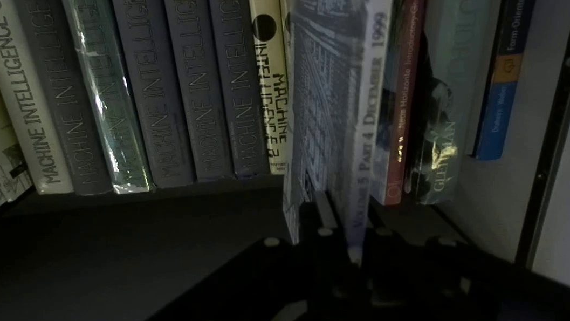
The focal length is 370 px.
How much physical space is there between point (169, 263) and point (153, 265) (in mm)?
19

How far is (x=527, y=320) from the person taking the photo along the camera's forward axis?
0.099 meters

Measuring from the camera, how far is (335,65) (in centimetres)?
13.3

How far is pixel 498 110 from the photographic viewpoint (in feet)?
1.193

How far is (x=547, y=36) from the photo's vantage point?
31.8 centimetres

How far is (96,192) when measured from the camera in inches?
14.87

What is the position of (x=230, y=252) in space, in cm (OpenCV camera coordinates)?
(-6.6, 11.0, 43.8)

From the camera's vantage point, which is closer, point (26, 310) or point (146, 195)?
point (26, 310)

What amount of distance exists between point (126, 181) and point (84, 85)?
10.3 centimetres

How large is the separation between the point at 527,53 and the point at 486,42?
41 millimetres

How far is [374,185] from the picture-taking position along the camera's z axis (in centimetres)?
38.9

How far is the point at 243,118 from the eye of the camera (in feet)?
1.226

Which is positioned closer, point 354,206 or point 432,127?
point 354,206

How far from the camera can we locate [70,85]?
13.22 inches

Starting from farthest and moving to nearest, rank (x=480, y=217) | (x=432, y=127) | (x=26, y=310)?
(x=480, y=217) → (x=26, y=310) → (x=432, y=127)

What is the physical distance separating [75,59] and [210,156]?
0.504ft

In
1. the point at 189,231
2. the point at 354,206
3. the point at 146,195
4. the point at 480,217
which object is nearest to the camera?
the point at 354,206

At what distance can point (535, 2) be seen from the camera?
1.072 feet

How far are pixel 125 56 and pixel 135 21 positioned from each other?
0.033 metres

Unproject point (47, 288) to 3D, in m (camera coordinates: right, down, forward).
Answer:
(-0.263, 0.142, 0.392)

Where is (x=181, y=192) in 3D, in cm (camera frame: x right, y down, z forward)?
(-16.3, 5.1, 57.1)

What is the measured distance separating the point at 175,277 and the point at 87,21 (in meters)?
0.270

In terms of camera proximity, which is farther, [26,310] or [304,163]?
[26,310]
